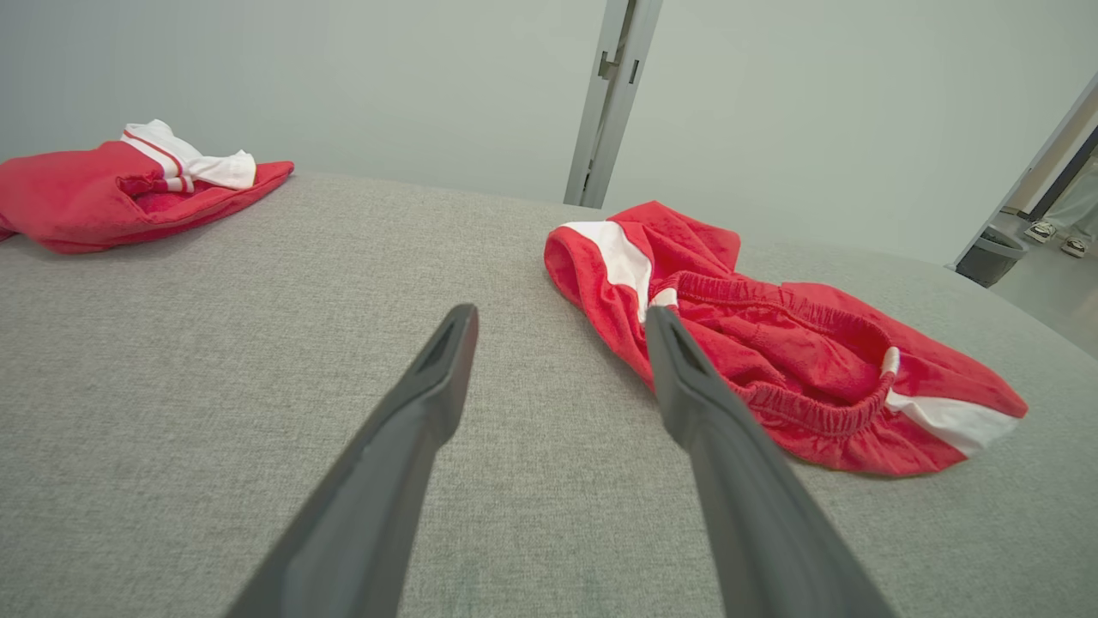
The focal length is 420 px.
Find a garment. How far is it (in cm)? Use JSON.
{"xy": [871, 400], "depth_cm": 21.6}
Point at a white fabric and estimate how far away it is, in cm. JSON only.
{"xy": [223, 170], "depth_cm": 32.9}
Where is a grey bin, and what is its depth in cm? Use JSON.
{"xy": [997, 250], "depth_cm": 102.5}
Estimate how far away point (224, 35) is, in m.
0.549
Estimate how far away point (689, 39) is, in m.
0.647
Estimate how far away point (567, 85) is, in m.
0.658
